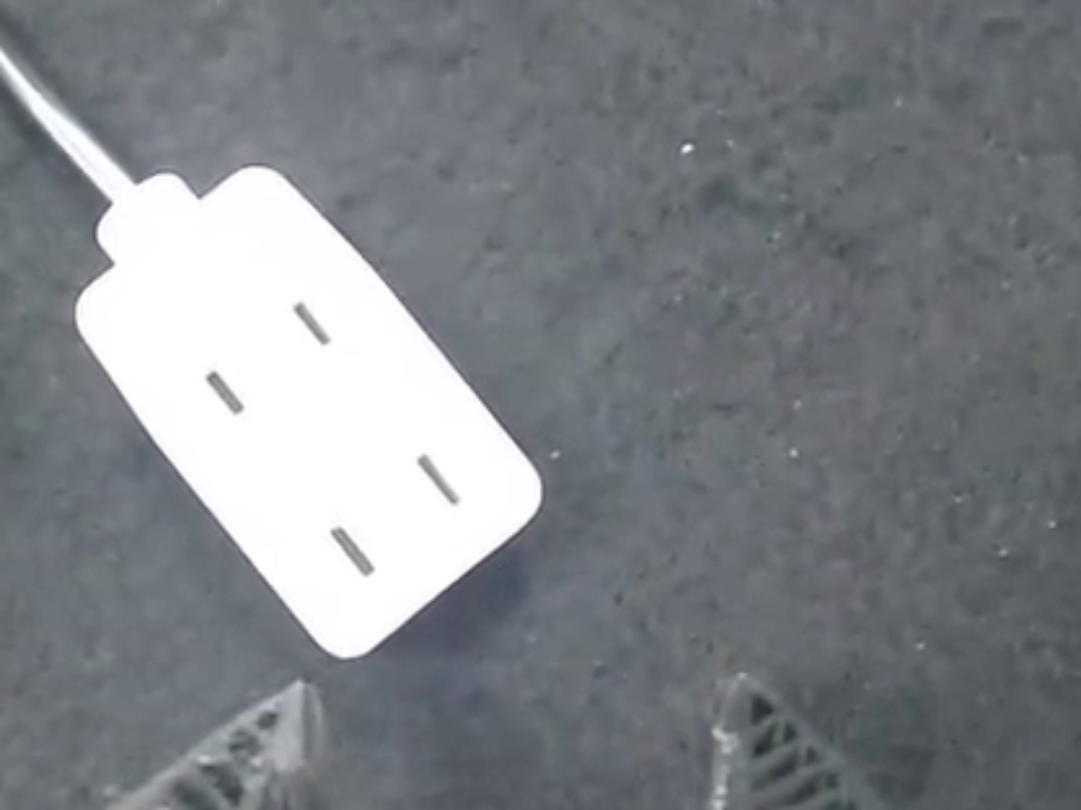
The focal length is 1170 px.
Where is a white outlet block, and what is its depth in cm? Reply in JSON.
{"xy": [309, 410], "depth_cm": 12.4}
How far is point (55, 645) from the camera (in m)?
0.142
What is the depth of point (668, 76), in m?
0.146
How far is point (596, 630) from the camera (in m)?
0.146
